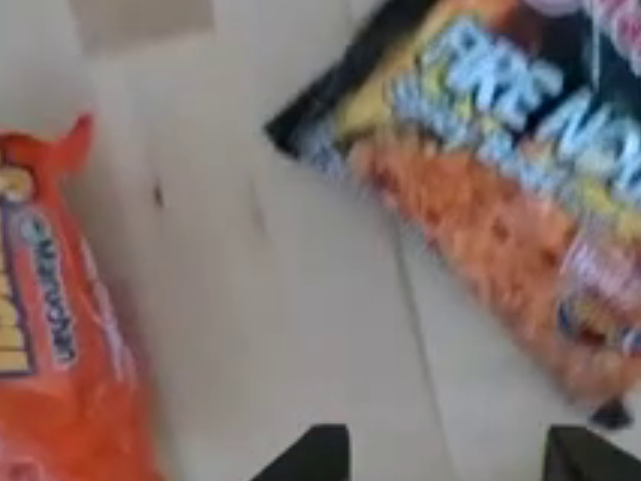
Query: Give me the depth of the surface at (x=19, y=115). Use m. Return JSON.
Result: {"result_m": 0.342}
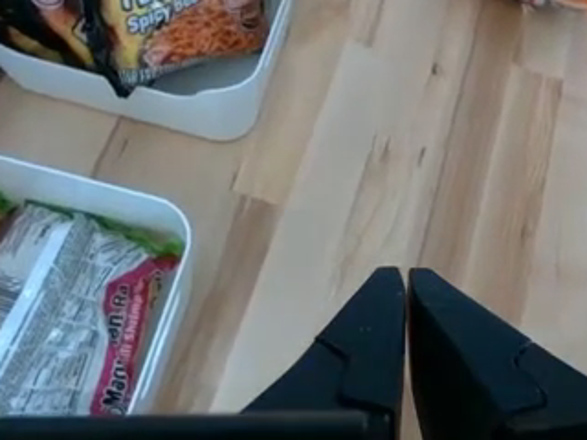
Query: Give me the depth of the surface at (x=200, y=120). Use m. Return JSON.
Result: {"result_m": 0.399}
